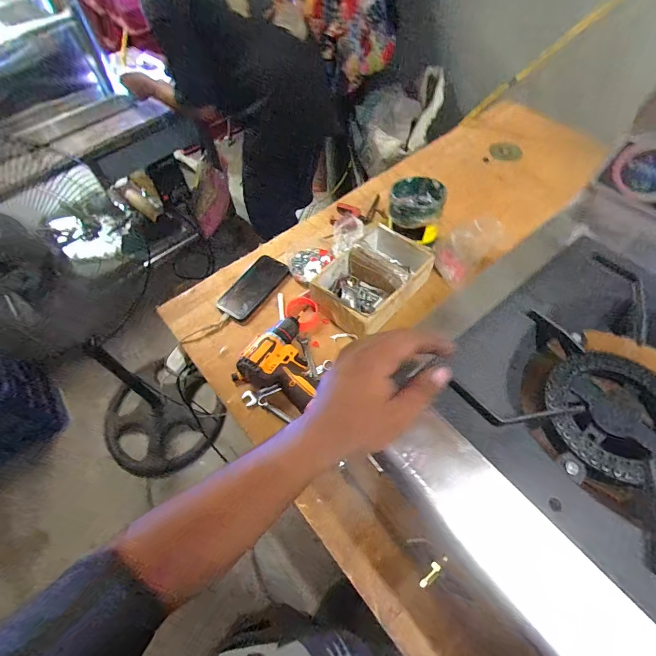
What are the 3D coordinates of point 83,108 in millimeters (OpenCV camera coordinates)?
(-817, -731, 1213)

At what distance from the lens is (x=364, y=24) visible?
1.05 metres

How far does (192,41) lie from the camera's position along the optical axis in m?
1.08

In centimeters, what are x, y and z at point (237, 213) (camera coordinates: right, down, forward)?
(-46.0, -58.0, 184.6)

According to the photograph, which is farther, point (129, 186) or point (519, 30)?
point (129, 186)

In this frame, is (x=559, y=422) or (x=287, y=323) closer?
(x=559, y=422)

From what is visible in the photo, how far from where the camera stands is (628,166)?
0.42 meters

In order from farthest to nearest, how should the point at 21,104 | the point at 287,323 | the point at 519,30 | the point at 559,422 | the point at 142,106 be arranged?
the point at 142,106, the point at 519,30, the point at 21,104, the point at 287,323, the point at 559,422

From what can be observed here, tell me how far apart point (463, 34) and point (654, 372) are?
1.20 metres

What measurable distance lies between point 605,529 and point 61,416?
1725mm

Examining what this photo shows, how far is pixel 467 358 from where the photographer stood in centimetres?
36.3

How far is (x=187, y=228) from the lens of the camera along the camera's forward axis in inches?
68.97

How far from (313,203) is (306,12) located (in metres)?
0.75

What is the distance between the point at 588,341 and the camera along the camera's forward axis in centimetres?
40.3

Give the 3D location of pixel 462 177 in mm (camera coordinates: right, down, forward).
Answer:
(361, -406, 976)

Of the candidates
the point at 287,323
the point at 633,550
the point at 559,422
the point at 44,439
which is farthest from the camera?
the point at 44,439

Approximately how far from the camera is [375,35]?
1.08 meters

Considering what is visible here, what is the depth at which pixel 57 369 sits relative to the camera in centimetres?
126.5

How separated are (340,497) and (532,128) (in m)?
1.08

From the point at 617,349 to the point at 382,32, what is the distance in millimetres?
1142

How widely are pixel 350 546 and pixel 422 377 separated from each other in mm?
385

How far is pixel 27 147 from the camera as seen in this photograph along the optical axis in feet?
3.31

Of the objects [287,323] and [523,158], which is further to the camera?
[523,158]
